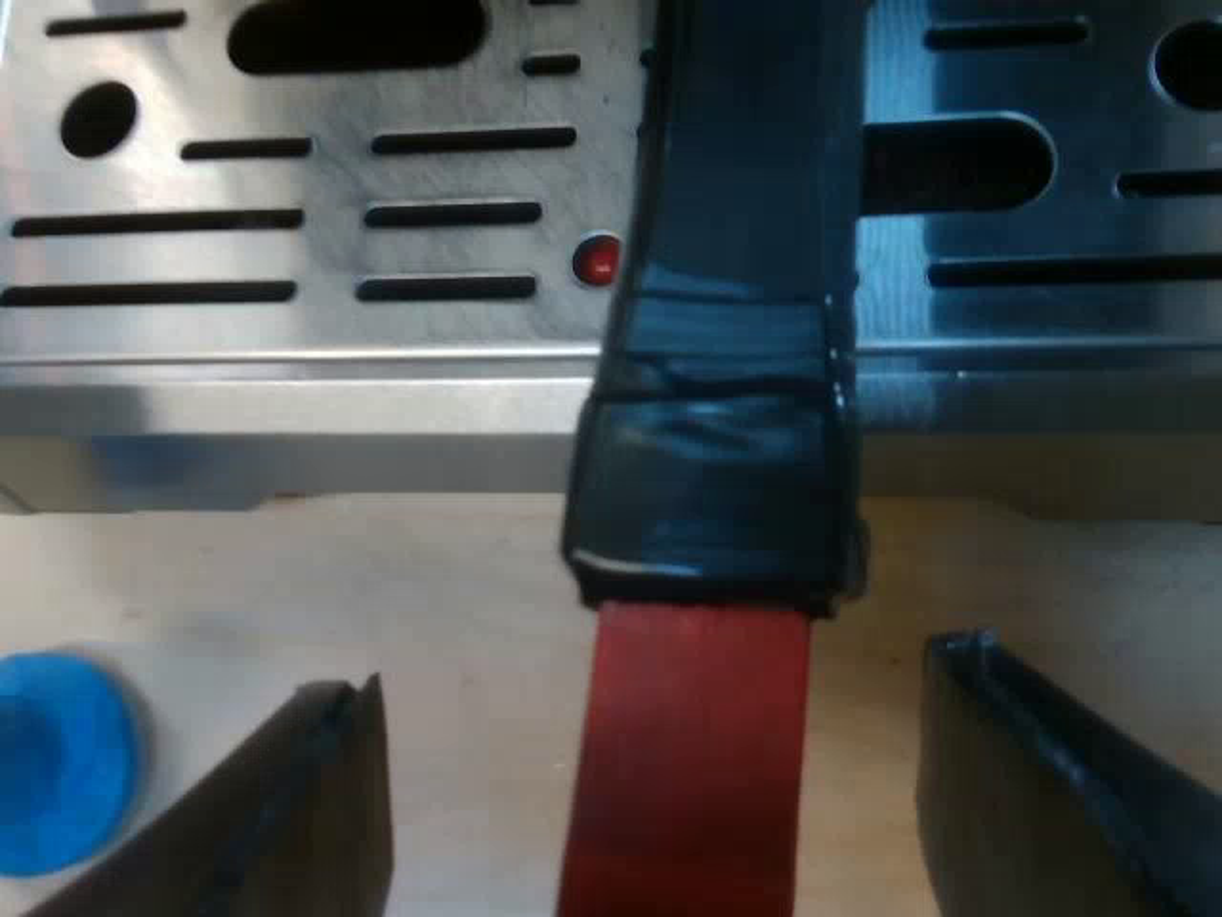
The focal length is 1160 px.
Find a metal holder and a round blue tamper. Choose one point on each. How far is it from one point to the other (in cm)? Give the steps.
Metal holder: at (736, 384), depth ≈ 10.4 cm
Round blue tamper: at (58, 765), depth ≈ 25.7 cm
Gap in the image plane ≈ 15.1 cm
Depth gap = 25.7 − 10.4 = 15.3 cm
Total distance = √(gap in the image plane² + depth gap²) = √(15.1² + 15.3²) = 21.5 cm
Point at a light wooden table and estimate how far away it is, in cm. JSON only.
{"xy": [230, 574], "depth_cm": 28.4}
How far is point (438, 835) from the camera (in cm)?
26.1
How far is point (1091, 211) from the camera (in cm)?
21.1
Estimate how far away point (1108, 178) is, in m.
0.211
